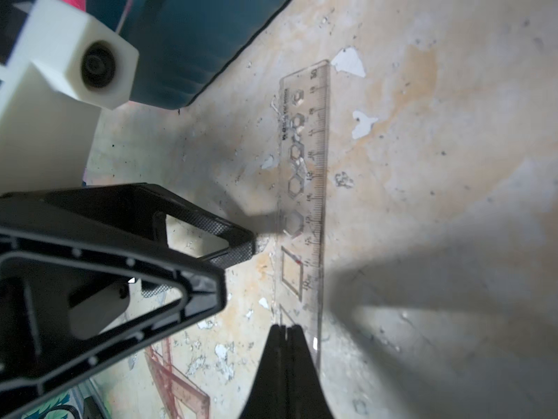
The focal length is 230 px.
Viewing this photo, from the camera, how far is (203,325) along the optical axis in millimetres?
180

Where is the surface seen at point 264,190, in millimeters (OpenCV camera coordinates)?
(-8, -11, 138)

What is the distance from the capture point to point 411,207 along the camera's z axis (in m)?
0.09

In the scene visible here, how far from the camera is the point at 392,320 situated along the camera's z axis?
0.293 ft

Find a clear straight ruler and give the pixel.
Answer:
[304,203]

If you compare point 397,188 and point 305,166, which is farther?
point 305,166

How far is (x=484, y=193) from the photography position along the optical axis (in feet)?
0.24

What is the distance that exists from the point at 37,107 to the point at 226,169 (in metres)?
0.09

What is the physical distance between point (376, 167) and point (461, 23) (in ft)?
0.17

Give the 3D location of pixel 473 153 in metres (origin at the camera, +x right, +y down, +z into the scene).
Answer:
(0.063, -0.017, 0.074)

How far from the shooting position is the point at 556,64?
0.203ft

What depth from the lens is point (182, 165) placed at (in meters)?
0.21

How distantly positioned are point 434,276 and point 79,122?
160 mm

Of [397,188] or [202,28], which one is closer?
[397,188]

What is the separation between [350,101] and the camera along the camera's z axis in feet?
0.34

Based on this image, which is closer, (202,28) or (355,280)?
(355,280)

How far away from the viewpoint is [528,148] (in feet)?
0.21

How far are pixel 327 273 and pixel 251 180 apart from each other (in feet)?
0.23
